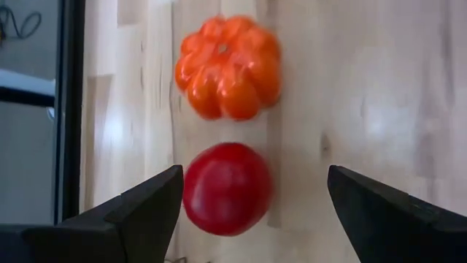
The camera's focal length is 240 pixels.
Input: Locate the orange pumpkin relative to the gripper fingertips. Express the answer as x, y, z in cm on the camera axes x right, y up, z backward.
Output: (-1.5, 6.2, -4.4)
